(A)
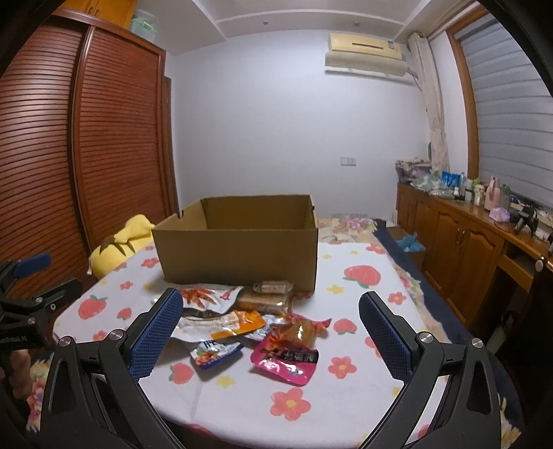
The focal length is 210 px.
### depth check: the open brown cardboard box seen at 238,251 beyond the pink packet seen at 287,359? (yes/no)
yes

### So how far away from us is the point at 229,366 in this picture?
It's about 22.8 cm away.

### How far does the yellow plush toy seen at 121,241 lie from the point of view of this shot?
It's about 69.7 cm away.

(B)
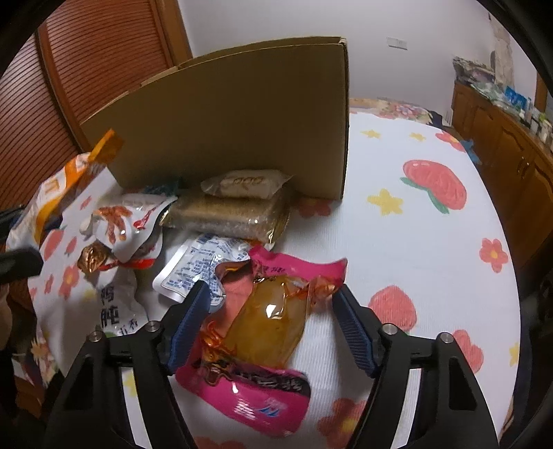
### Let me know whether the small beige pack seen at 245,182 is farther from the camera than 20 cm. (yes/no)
no

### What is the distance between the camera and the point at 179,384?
It's roughly 9.9 cm from the lens.

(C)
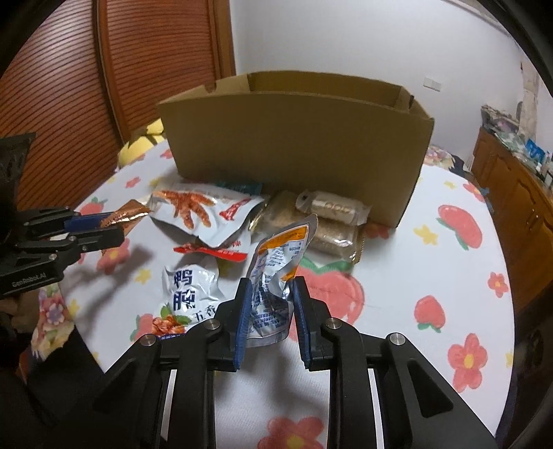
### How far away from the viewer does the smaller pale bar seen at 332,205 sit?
Somewhere near 17.9 cm.

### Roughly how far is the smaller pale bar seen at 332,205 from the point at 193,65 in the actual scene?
roughly 118.1 cm

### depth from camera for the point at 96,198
Depth: 30.0 cm.

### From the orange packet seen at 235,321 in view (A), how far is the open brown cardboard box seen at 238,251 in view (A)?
Around 11.8 cm, point to point.

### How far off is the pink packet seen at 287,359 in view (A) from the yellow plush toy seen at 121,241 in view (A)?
They're about 78.3 cm apart.

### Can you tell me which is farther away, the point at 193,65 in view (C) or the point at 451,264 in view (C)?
The point at 193,65 in view (C) is farther.

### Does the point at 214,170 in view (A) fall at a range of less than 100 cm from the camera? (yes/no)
no

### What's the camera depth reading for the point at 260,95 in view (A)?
That's 190.9 cm.

